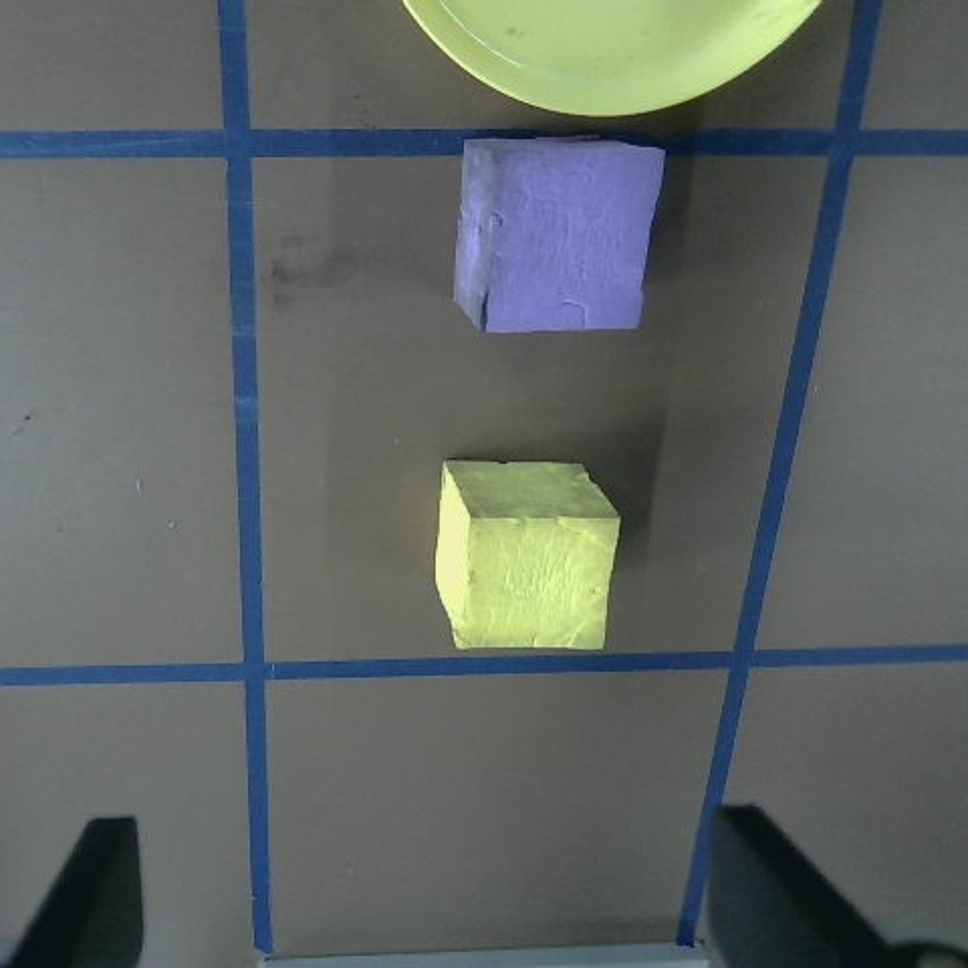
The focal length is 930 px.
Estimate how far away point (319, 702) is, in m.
0.46
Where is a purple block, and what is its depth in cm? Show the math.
Pixel: (555, 216)
Edges: (559, 140), (559, 329)
Size in pixels = 329 - 140 = 189 px
True size ≈ 6.3 cm
Distance = focal length · true size / size in pixels = 930 · 6.3 / 189 = 31.0 cm
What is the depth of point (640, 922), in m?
0.53
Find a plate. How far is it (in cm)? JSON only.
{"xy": [599, 59], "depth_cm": 34.7}
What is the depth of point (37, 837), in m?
0.48
